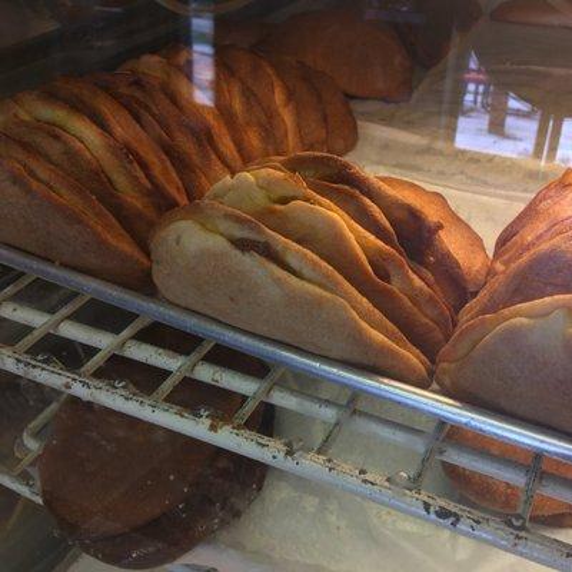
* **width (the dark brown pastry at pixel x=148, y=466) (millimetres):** 131
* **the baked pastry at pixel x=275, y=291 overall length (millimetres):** 139
